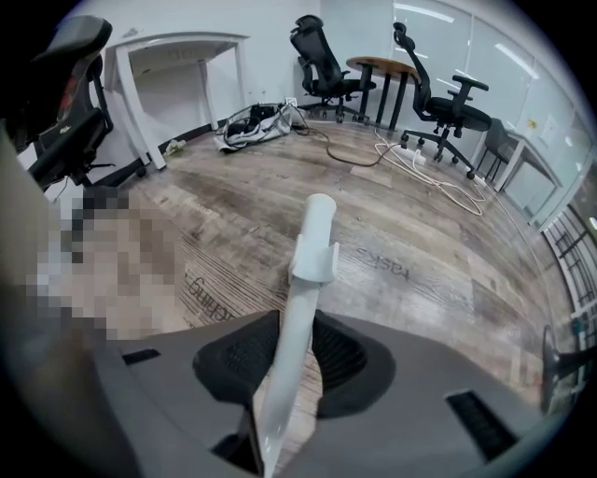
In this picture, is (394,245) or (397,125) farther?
(397,125)

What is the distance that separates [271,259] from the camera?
0.22 metres

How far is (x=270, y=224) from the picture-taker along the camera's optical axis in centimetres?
26.1

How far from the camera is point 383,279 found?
0.632 ft

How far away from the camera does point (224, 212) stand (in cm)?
28.6

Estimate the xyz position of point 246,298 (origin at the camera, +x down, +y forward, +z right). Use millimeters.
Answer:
(76, 181, -71)

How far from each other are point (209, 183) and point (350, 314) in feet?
1.58

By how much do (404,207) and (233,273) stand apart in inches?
15.50

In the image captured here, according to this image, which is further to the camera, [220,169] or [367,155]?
[367,155]

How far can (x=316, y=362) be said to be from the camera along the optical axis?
13.3cm

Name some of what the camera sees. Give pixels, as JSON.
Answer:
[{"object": "handle", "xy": [308, 270]}]

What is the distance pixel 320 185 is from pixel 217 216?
0.831 feet

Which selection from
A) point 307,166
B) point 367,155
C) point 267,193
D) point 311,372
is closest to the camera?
point 311,372

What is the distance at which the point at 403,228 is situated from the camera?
9.99 inches

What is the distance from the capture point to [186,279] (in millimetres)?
193

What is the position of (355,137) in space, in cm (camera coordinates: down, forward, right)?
(-61.7, 68.2, 33.6)

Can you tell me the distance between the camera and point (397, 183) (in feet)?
1.20

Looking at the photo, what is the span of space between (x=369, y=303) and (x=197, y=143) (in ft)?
4.36
